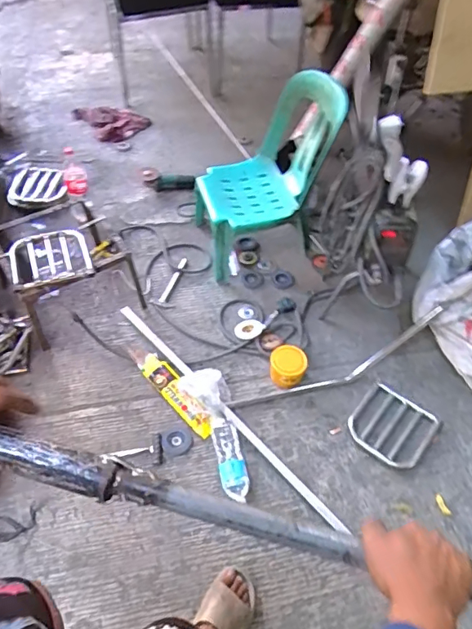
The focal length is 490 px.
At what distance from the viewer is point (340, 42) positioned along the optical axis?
219.9 centimetres

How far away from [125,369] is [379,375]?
2.862 feet

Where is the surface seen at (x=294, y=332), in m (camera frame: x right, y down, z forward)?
(0.212, 0.067, 1.797)

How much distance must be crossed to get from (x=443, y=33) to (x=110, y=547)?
6.036 feet

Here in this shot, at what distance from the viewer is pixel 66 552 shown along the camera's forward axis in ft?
4.450

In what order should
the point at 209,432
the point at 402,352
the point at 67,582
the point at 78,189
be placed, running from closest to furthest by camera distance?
the point at 67,582 < the point at 209,432 < the point at 402,352 < the point at 78,189

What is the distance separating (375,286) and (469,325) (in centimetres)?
38.1

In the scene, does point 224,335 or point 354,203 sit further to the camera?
point 224,335

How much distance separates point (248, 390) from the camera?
166.1 centimetres

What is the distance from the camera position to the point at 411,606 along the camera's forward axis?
0.452 meters

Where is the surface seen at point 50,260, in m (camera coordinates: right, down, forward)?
(-0.755, -0.217, 2.008)

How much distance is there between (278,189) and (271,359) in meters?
0.683

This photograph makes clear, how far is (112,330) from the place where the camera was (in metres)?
1.809

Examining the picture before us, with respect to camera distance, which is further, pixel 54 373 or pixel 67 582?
pixel 54 373

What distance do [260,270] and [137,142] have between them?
3.540ft

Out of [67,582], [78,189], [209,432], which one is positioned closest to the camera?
[67,582]

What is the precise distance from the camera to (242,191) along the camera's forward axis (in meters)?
1.932

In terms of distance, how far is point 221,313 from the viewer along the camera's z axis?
1.894m

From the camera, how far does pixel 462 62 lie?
164.2 centimetres

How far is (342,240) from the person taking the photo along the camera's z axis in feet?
5.793

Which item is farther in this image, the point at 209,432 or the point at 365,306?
the point at 365,306

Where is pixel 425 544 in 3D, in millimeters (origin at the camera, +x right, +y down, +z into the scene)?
(196, 238, 511)

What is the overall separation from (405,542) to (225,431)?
41.53 inches
